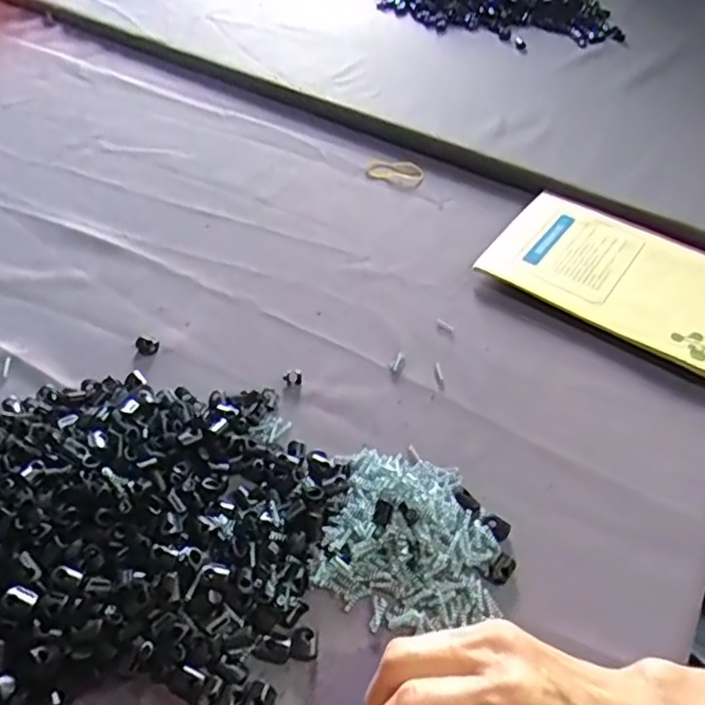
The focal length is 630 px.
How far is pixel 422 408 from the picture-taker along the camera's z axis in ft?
1.389

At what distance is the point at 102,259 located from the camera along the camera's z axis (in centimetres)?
51.6

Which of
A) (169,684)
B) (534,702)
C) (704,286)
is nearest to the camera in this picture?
(534,702)

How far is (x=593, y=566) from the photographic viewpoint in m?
0.354

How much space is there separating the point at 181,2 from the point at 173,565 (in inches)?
33.48

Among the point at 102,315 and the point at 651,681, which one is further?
the point at 102,315

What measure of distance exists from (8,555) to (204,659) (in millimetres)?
109

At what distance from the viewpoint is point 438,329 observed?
47.6 centimetres

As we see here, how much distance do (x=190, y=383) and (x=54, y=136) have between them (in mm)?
389

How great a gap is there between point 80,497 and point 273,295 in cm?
22.1

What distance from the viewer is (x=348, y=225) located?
1.835ft

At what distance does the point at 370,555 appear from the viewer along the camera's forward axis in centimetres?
34.1

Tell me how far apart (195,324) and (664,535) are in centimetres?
34.0

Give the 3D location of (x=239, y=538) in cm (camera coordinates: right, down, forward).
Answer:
(-6.0, 9.9, 33.5)

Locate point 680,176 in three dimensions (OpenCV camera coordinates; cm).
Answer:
(46.6, -25.0, 89.8)

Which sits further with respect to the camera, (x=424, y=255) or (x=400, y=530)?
(x=424, y=255)

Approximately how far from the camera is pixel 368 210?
0.575 metres

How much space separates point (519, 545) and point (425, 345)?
15.9cm

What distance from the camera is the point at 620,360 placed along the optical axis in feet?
1.511

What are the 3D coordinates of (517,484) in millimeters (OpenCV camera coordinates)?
(102, 82, 389)

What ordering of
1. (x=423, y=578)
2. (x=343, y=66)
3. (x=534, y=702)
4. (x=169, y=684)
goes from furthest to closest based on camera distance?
(x=343, y=66), (x=423, y=578), (x=169, y=684), (x=534, y=702)

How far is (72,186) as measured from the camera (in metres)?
0.587

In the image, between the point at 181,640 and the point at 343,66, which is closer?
the point at 181,640
